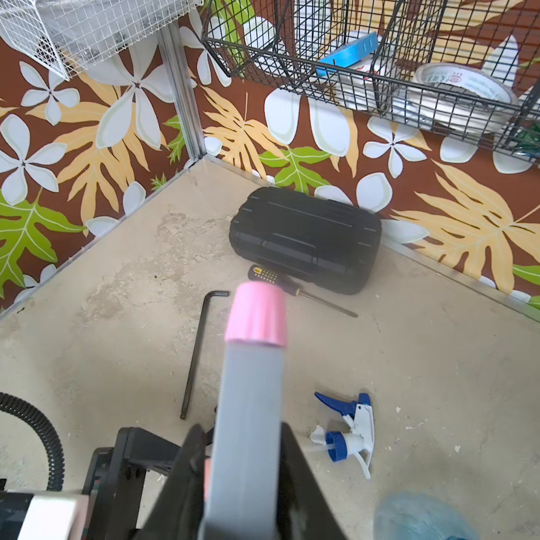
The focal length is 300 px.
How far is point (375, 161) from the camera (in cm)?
50.9
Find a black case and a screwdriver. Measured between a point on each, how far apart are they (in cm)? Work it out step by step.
Black case: pixel (315, 239), depth ~ 49.7 cm
Screwdriver: pixel (267, 272), depth ~ 52.8 cm
Difference across the image ~ 9.2 cm
Depth difference = 52.8 - 49.7 = 3.1 cm
Straight-line distance = sqrt(difference across the image**2 + depth difference**2) = sqrt(9.2**2 + 3.1**2) = 9.7 cm
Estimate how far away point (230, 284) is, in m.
0.555
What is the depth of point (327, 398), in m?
0.409
